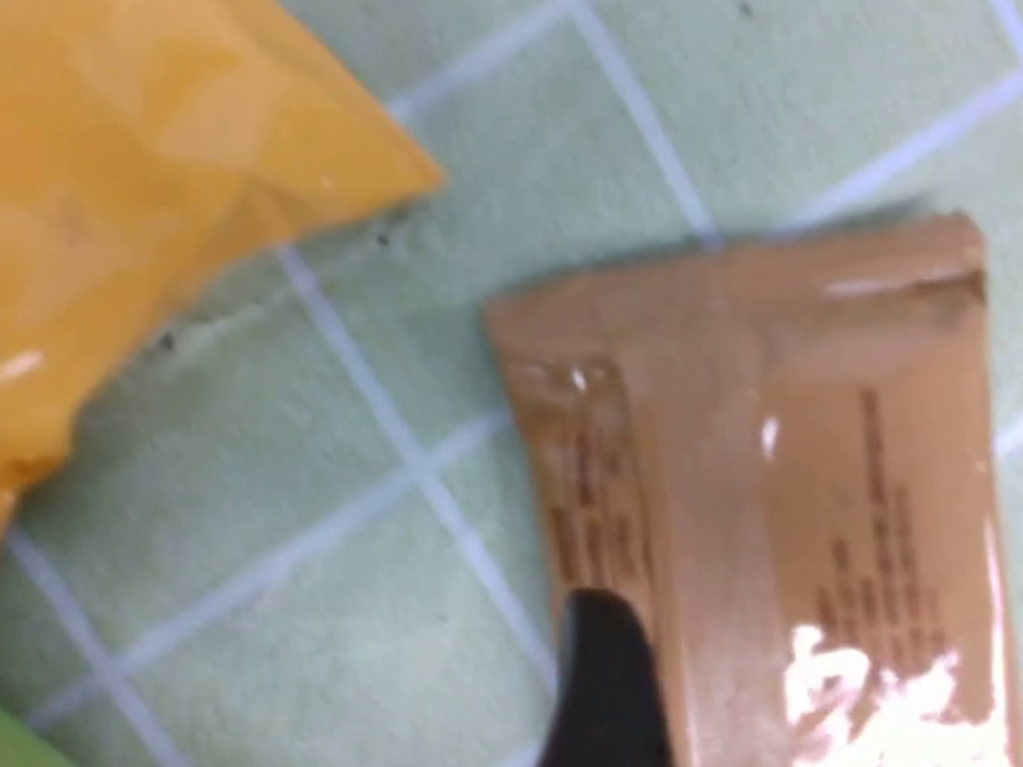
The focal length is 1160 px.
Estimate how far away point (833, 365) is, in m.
0.14
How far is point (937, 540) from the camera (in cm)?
14.3
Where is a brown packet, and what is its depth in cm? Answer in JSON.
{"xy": [761, 513], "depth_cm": 14.3}
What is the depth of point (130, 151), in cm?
12.3
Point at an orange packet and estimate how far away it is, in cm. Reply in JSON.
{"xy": [10, 245], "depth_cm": 12.3}
